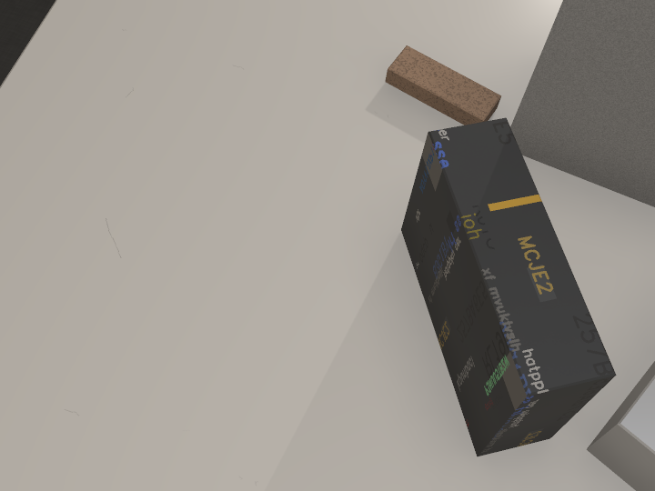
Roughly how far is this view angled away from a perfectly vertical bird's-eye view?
about 28°
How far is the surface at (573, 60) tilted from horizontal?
about 90°
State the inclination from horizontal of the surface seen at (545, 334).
about 0°
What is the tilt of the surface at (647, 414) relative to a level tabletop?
about 0°
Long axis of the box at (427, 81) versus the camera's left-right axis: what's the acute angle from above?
about 33°
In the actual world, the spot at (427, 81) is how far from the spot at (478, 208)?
about 147 millimetres
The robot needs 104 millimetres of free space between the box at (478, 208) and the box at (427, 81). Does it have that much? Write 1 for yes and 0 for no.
0
